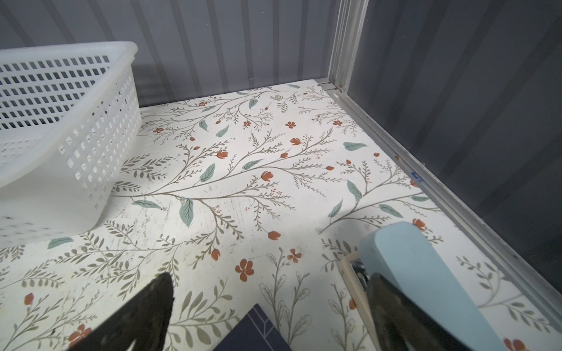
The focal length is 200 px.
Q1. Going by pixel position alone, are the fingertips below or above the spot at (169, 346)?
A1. Above

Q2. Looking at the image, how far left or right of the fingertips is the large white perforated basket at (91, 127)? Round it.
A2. 17 cm to the left

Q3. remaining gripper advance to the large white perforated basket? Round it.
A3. About 11 cm

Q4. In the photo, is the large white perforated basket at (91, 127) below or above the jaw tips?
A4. Above

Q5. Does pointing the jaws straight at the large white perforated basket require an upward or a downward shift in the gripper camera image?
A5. Up

